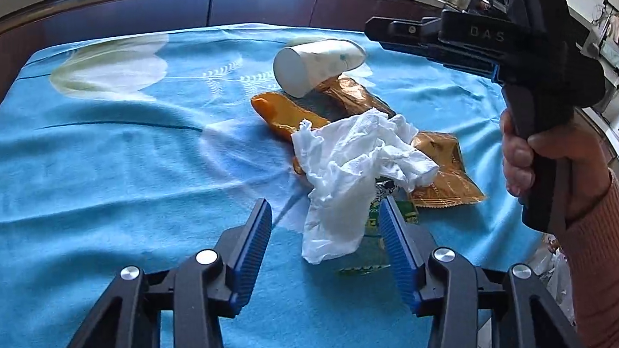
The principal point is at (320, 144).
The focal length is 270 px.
Input: Estimate the camera-relative 3D coordinates of the paper cup. Units: inches. Axes: x forward, y right, z down.
Output: (10.1, -0.3, -2.8)
Input: Give the 3D coordinates of the white tissue relative to the camera origin, in inches, with the axis convention x forward, y right, z down.
Output: (6.4, 0.8, 0.8)
